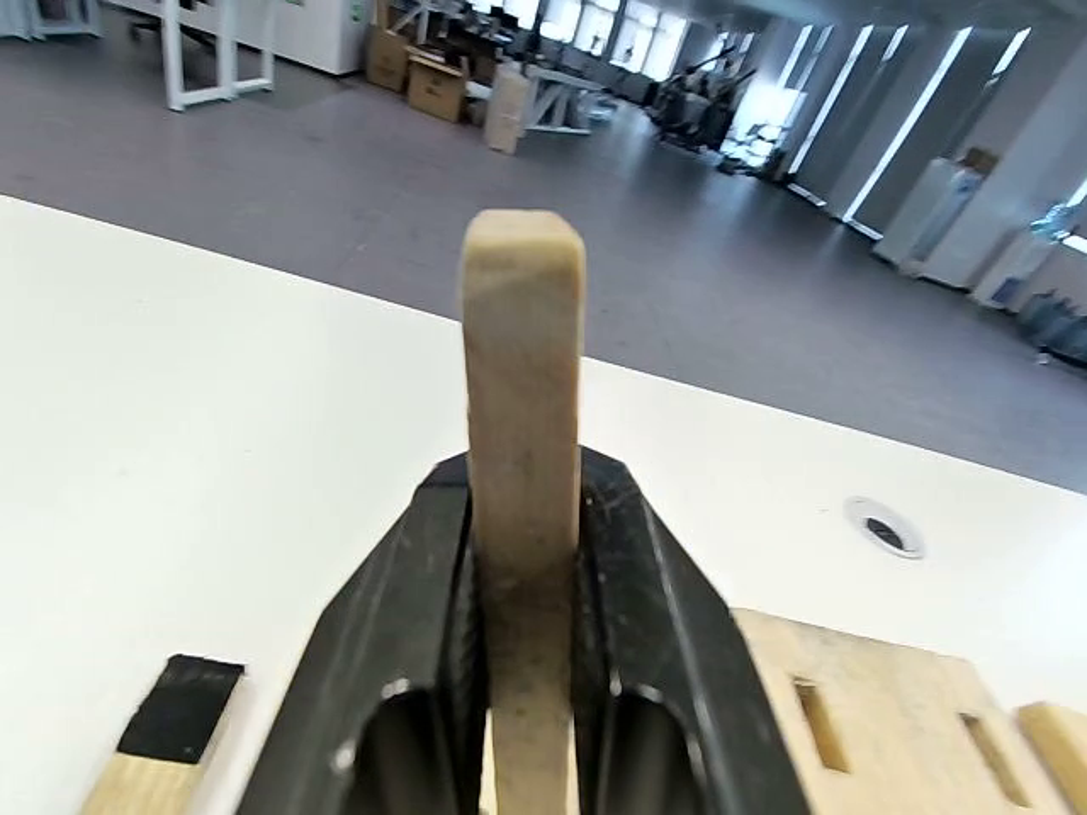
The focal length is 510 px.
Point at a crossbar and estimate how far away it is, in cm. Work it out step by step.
Location: (523, 342)
Edge pixels: (473, 511), (578, 511)
Apparent size = 578 − 473 = 105 px
Physical size ≈ 1.3 cm
Distance = focal length × physical size / apparent size = 510 × 1.3 / 105 = 6.3 cm
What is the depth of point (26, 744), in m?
0.156
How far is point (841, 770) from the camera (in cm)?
20.4
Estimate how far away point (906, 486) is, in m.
0.447
